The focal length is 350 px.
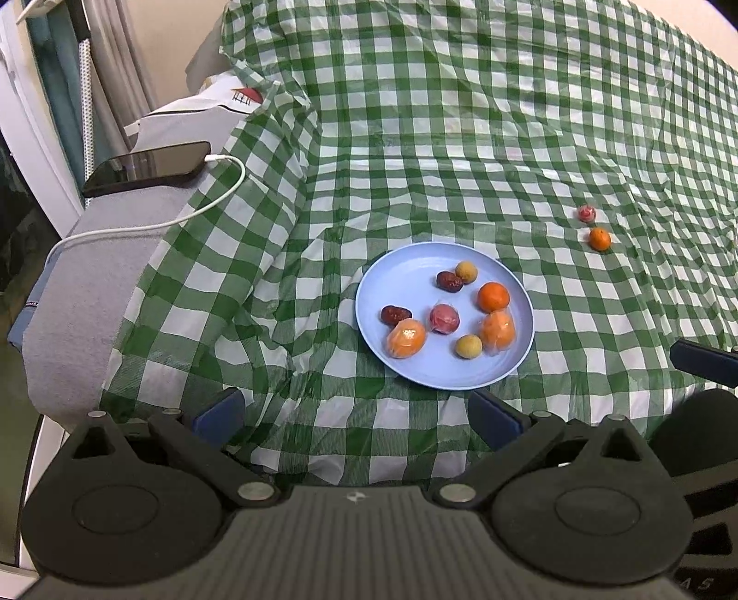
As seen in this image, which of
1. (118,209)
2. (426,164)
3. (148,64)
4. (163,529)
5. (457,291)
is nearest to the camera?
(163,529)

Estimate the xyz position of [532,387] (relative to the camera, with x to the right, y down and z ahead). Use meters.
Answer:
(0.182, 0.083, 0.319)

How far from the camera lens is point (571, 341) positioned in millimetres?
345

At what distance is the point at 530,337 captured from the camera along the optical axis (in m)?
0.330

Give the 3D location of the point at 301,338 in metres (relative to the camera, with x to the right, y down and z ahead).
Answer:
(-0.060, 0.033, 0.356)

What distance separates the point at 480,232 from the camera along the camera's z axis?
45.4cm

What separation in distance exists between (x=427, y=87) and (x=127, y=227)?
22.93 inches

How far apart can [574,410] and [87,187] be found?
0.596 meters

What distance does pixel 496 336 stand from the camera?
0.331 metres

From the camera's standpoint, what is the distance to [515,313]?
14.36 inches

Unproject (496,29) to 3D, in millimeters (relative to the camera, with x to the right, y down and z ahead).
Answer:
(274, -553, 473)

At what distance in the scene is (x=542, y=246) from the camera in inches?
17.49

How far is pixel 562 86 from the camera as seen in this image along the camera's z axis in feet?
1.719

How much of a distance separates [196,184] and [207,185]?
1.5cm

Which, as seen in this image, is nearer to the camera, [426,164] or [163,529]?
[163,529]

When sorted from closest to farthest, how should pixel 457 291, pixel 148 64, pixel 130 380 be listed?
1. pixel 130 380
2. pixel 457 291
3. pixel 148 64

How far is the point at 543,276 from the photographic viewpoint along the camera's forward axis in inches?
16.14

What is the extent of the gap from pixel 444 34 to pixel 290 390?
0.685 meters

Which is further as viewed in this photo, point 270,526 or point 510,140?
point 510,140

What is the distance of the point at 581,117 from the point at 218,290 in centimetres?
77.8

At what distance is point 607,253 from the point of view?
0.430m

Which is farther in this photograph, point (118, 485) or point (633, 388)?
point (633, 388)

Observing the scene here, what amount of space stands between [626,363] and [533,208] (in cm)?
29.3
